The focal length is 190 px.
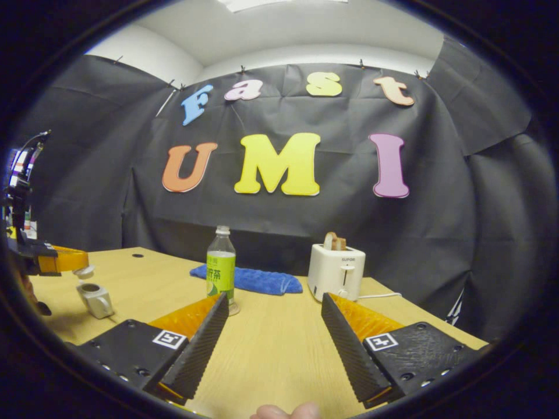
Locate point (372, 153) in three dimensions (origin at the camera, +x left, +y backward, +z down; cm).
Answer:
(-36.6, -63.5, -25.2)

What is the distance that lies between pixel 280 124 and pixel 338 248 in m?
0.67

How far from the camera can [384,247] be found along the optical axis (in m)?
0.60

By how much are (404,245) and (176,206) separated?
1012 mm

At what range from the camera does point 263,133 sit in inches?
31.74

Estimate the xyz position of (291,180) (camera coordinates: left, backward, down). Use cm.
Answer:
(-4.7, -72.6, -13.2)

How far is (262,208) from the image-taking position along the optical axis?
2.388ft

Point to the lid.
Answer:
[84, 271]

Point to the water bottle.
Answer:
(220,269)

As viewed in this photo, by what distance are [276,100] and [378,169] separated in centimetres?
66.4

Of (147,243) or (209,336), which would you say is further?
(147,243)

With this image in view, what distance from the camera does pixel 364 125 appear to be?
26.71 inches

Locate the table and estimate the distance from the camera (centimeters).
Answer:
(277, 343), 24.5 centimeters

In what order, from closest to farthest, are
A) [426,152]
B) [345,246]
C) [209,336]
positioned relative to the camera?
[209,336] → [345,246] → [426,152]

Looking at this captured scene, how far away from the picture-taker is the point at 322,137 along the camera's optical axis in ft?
2.39

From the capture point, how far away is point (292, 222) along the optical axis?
692 millimetres

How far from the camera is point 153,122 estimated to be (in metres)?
1.03

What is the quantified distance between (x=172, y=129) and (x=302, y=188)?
97.3 centimetres

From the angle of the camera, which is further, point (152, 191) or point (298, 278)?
point (152, 191)

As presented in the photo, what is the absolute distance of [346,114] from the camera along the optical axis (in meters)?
0.72
